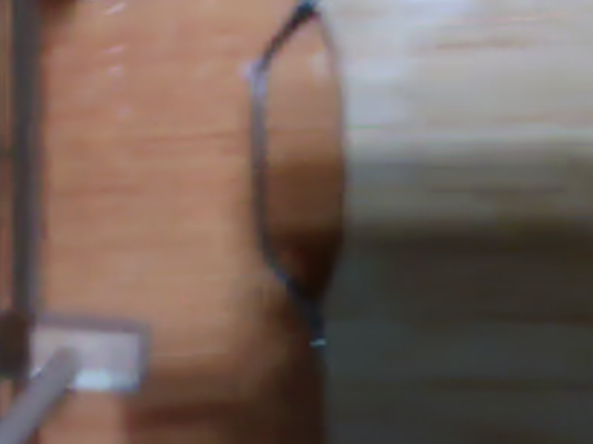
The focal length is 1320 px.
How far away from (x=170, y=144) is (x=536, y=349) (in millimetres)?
121

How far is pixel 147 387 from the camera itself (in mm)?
413

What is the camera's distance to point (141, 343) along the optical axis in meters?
0.396

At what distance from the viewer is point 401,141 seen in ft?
1.245

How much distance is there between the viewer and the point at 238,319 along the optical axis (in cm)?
40.7

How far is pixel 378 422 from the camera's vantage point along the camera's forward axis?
1.299ft

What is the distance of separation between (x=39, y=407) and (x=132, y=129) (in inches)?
3.88

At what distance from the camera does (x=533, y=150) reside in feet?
1.239

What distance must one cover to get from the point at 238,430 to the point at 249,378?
1.7 centimetres

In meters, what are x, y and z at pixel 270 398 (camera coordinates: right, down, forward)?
(-0.008, 0.055, 0.411)

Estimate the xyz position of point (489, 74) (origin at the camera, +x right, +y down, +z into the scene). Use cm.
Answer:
(5.3, -4.1, 37.5)

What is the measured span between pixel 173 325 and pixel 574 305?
4.63 inches

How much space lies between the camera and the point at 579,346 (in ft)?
1.271

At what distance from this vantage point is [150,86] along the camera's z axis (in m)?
0.397

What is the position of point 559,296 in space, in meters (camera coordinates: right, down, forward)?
(0.073, 0.021, 0.385)

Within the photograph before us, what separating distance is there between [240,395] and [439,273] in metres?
0.074

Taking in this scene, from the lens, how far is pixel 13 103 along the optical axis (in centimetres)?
39.8
